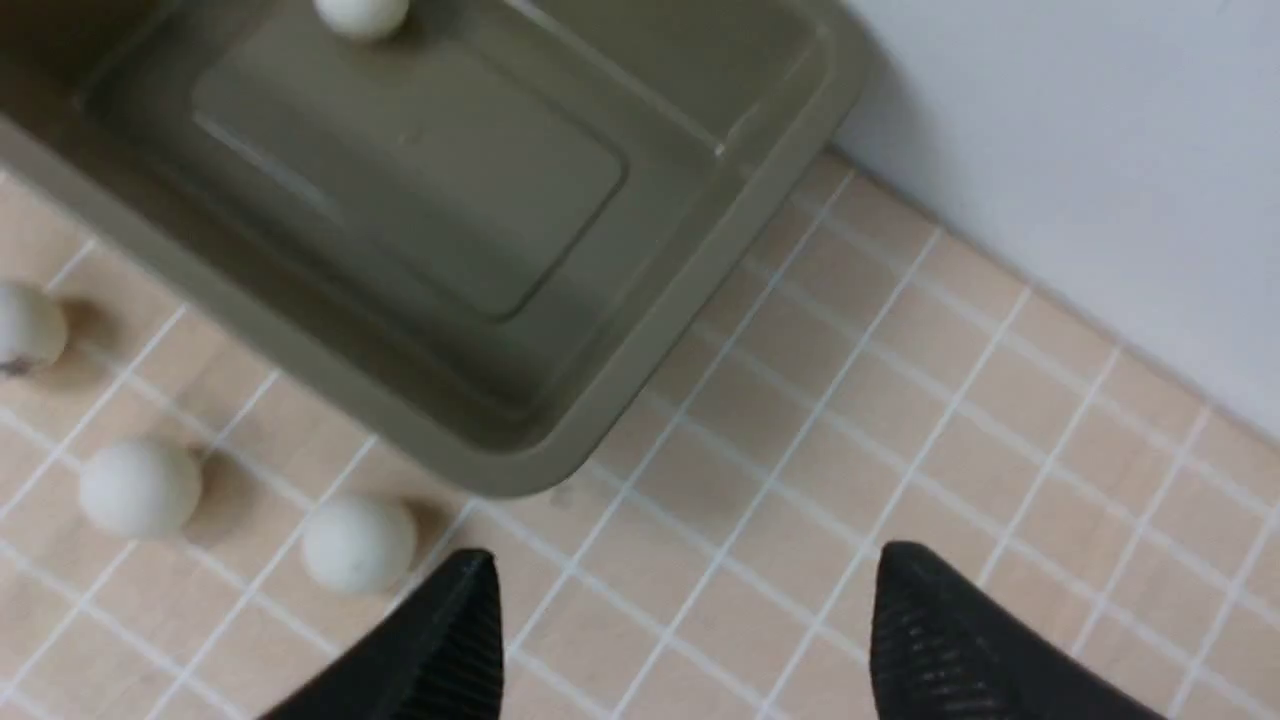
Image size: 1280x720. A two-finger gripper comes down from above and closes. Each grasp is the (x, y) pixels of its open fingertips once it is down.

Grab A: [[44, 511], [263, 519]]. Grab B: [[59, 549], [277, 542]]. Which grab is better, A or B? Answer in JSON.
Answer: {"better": "A", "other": "slips"}

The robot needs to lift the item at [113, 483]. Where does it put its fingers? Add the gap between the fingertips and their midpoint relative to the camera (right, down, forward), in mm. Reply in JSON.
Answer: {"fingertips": [[134, 565], [181, 417]], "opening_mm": 58, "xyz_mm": [-194, 44, 352]}

